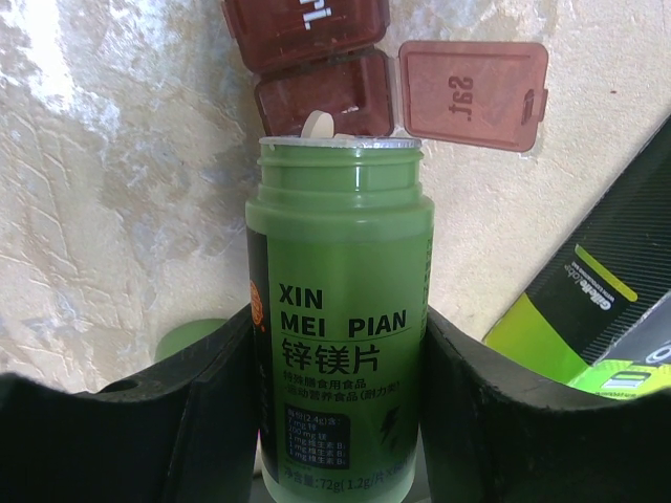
[request] Can you tell me which is farther away, point column 141, row 112 or point column 273, row 325?
[reply] Point column 141, row 112 lies farther out.
[request] Let me know the depth of point column 278, row 53. Use cm.
[reply] That's 10.4 centimeters.
[request] Identify whichever of point column 651, row 174 and point column 118, row 27 lies farther from the camera.
[reply] The farther one is point column 651, row 174.
[request] I'd like to know which is nearer the camera: point column 125, row 322 or point column 214, row 464.
[reply] Should be point column 214, row 464.
[request] what's the real distance point column 214, row 464 to point column 141, row 112
Use cm.
[reply] That's roughly 10.4 centimeters.
